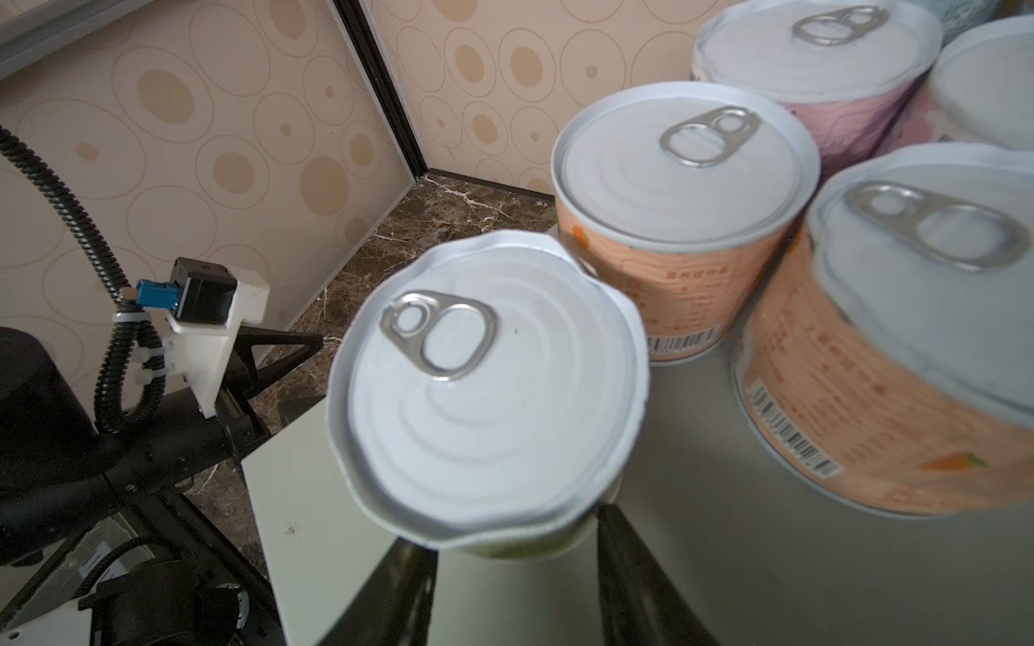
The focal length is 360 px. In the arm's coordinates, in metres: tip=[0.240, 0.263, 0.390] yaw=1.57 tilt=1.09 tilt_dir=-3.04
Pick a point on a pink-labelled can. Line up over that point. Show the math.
Pink-labelled can: at (811, 68)
Going straight down, the gripper lands at: (512, 526)
Gap right in the picture ≈ 0.111 m
Gap up in the picture ≈ 0.124 m
Picture right, in the arm's axes = (cos(yaw), sin(yaw)) = (cos(1.57), sin(1.57)) = (0.001, 1.000)
Picture up, in the arm's axes = (-sin(yaw), cos(yaw)) = (-1.000, 0.001)
Move = gap right × picture right + gap up × picture up = 0.111 × (0.001, 1.000) + 0.124 × (-1.000, 0.001) = (-0.124, 0.111) m
Goal = tip + move = (0.240, 0.263) + (-0.124, 0.111) = (0.116, 0.374) m
Length of the move = √((-0.124)² + 0.111²) = 0.166 m
Lined up before the move (within 0.02 m)? 0.166 ≥ 0.02, so no
